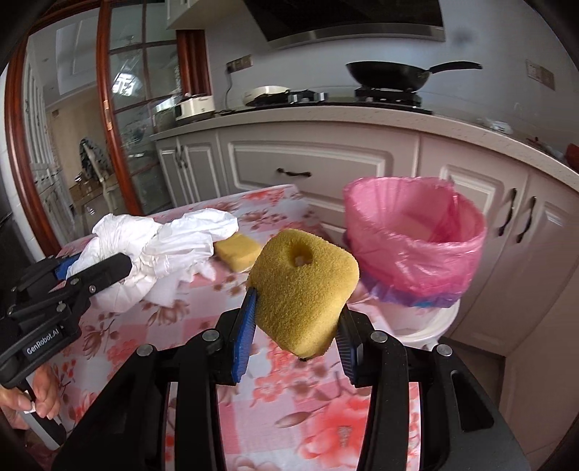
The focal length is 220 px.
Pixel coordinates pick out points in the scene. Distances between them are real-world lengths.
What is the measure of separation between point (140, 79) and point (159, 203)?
1.027 metres

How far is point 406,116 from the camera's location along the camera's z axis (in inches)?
14.82

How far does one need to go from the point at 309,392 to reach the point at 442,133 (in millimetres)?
500

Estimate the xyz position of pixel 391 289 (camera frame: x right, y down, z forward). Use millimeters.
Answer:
(132, 66, 270)

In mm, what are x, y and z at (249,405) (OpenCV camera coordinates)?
(-39, 154, 161)

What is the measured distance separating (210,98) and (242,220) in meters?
1.289

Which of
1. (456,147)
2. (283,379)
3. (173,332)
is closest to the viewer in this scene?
(283,379)

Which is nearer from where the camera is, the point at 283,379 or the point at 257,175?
the point at 283,379

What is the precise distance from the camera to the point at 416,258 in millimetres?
229

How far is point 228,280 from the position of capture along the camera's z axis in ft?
0.990

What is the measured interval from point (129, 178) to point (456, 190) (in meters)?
1.756

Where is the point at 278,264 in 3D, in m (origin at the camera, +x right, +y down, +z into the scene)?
(-0.006, 0.013, 0.112)

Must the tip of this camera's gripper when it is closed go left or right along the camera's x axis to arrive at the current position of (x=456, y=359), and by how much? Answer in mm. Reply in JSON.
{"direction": "right", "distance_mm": 58}

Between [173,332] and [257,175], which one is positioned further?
[257,175]

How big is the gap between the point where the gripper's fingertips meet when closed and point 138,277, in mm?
118

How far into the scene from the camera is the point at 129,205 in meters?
1.285

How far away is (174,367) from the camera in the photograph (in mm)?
62

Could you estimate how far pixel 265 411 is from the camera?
0.157 m

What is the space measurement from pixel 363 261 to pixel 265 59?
1367 millimetres

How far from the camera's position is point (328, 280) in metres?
0.095

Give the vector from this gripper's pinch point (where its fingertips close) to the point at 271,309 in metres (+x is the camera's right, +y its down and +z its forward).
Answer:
(-0.010, -0.004, -0.030)

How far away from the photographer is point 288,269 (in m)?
0.107

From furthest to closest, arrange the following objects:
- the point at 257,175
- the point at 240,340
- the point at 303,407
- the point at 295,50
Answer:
1. the point at 295,50
2. the point at 257,175
3. the point at 303,407
4. the point at 240,340

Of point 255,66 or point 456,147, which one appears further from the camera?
point 255,66

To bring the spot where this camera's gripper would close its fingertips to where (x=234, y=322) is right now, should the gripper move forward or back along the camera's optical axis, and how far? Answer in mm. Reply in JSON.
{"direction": "back", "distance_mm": 43}

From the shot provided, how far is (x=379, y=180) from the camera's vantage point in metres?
0.389

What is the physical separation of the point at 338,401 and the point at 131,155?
5.804 ft
